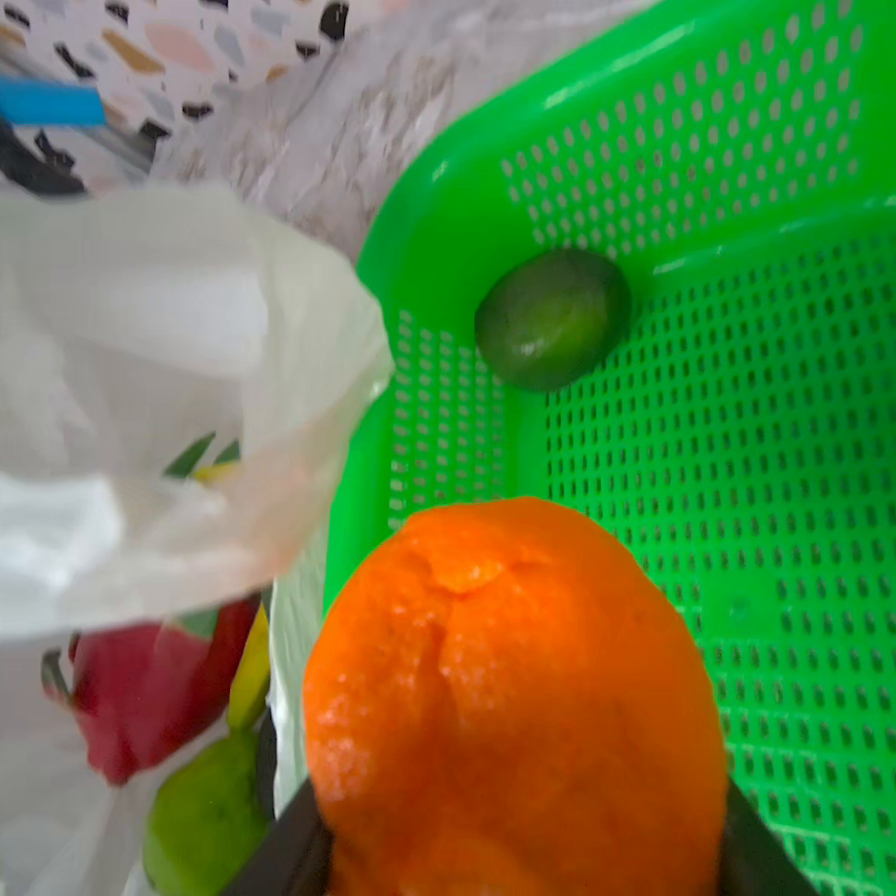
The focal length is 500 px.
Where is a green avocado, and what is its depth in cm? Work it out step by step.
Location: (551, 319)
Edge pixels: (485, 363), (622, 274)
Size in pixels = √((622 - 485)² + (363 - 274)²) = 163 px
Real size ≈ 7.2 cm
Depth = focal length × real size / size in pixels = 500 × 7.2 / 163 = 22.1 cm
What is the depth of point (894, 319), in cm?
19.8
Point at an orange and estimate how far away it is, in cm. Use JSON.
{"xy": [516, 738], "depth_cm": 6.0}
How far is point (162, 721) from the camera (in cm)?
27.4
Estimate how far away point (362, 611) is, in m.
0.069
